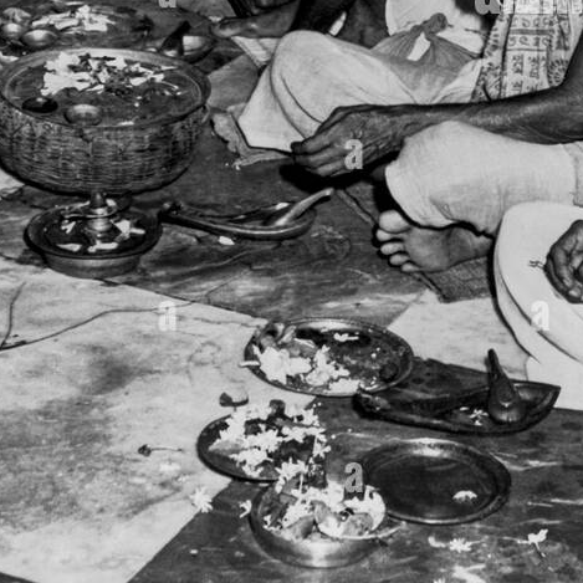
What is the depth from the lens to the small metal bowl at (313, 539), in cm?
371.9
